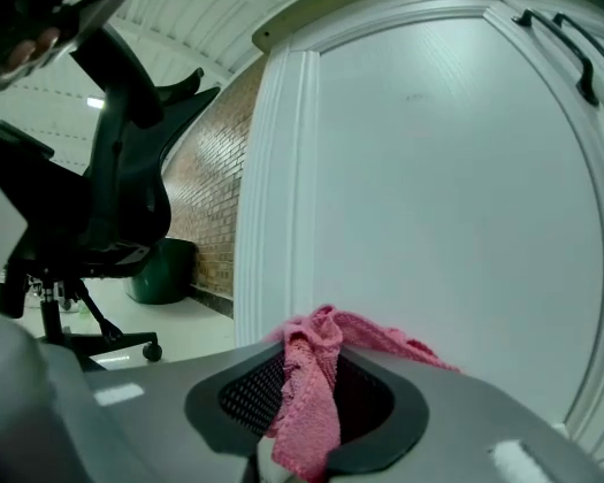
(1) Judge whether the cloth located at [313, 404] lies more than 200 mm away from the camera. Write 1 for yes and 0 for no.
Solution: 0
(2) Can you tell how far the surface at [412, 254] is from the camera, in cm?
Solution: ~8.4 cm
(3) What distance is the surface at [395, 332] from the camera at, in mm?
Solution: ~89 mm
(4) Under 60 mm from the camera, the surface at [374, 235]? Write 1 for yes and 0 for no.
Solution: 0
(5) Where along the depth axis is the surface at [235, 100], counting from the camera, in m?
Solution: ~1.490 m
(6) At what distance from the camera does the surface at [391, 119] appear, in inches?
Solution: ~3.8 in
